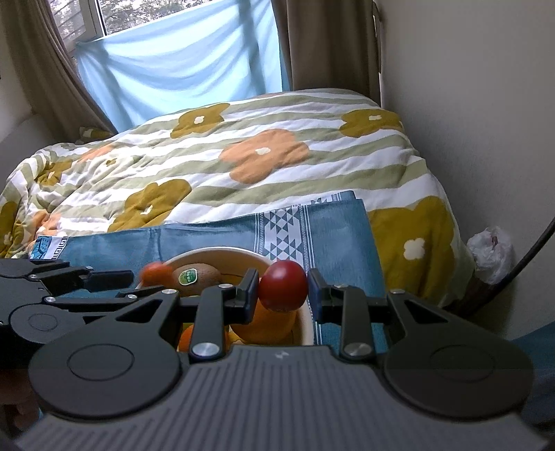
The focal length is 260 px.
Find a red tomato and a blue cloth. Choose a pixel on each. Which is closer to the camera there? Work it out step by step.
Red tomato: at (284, 285), depth: about 12.5 cm
Blue cloth: at (214, 52), depth: about 123.1 cm
Depths: 12.5 < 123.1
Closer to the camera: red tomato
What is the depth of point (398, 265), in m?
0.456
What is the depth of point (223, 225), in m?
0.348
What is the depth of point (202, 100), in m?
1.411
